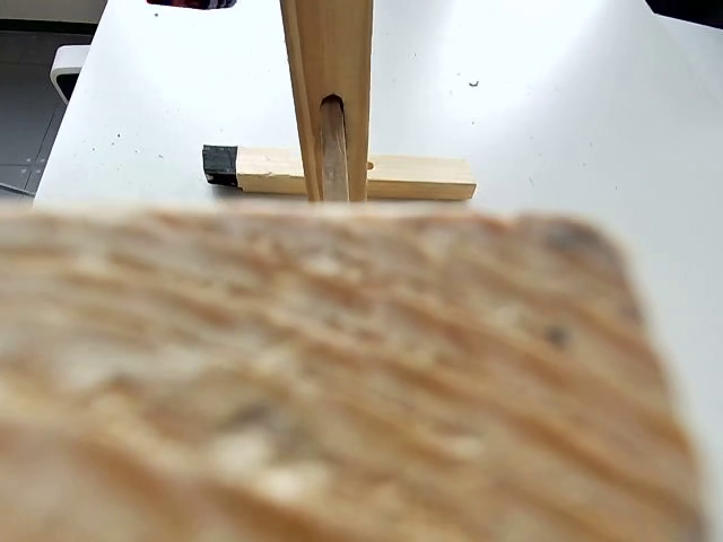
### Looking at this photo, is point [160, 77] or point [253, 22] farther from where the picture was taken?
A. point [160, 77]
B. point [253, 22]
B

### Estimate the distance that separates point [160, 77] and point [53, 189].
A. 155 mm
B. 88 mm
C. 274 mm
A

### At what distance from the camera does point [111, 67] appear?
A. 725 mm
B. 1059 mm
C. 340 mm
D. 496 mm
C

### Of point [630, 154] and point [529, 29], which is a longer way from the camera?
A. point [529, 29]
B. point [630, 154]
A

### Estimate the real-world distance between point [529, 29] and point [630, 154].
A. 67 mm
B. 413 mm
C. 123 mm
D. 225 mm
D

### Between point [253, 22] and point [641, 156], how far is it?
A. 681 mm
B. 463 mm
B

